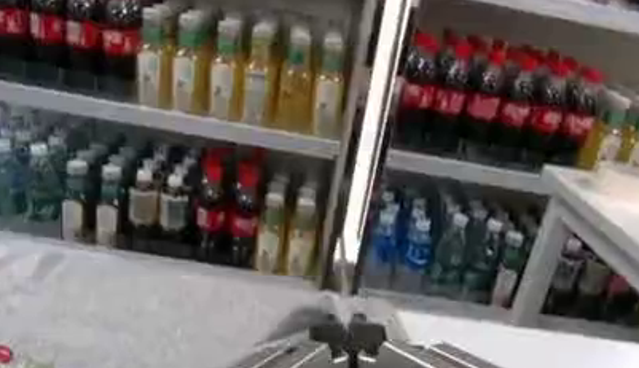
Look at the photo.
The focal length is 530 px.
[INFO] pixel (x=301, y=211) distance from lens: 46 in
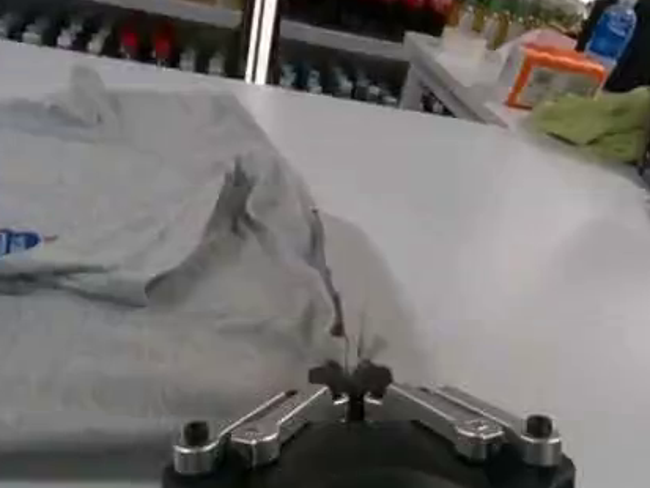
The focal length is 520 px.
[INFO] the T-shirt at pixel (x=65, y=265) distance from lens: 11 in
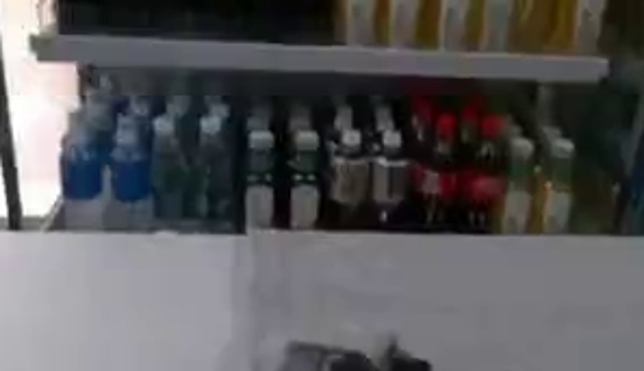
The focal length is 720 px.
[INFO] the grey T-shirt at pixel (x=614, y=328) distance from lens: 13 in
